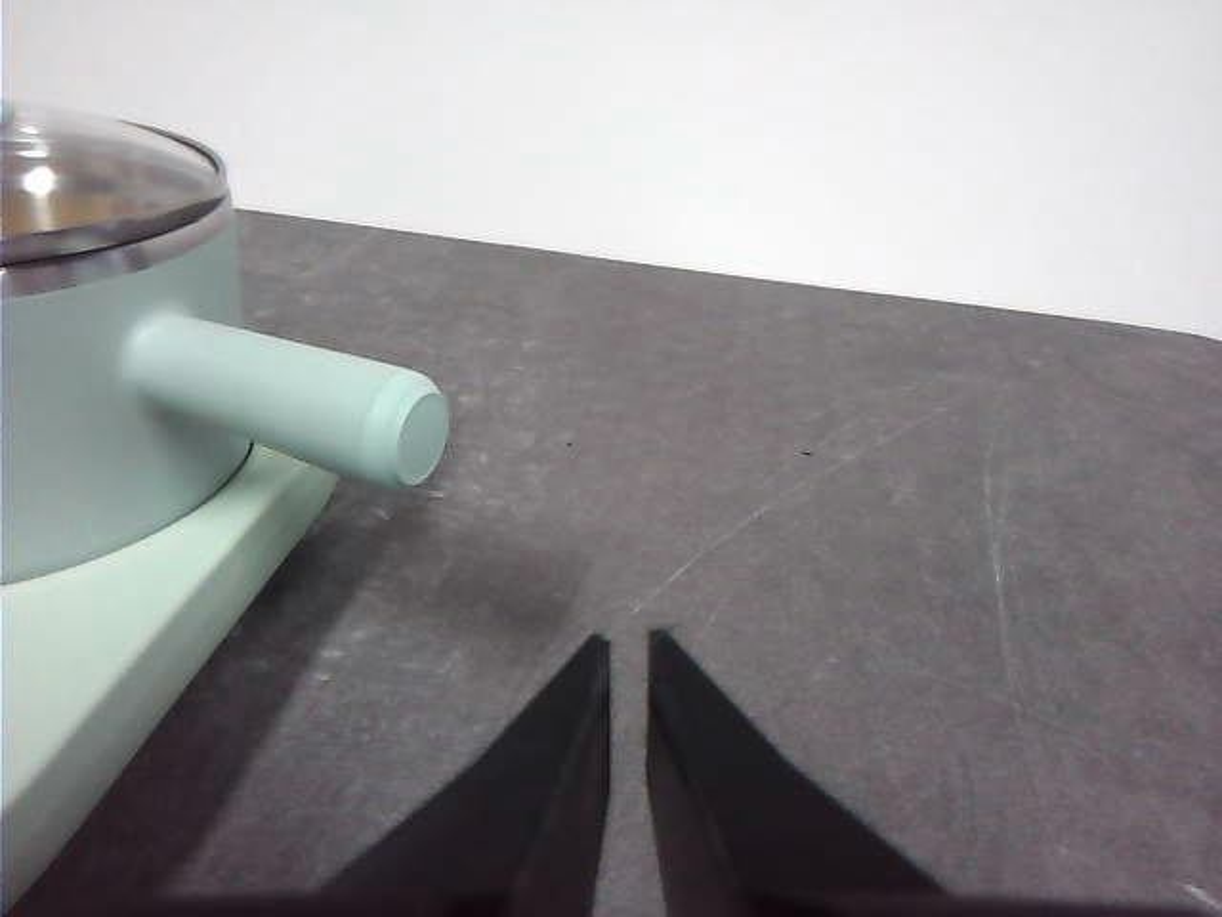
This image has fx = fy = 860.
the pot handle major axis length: 88 mm
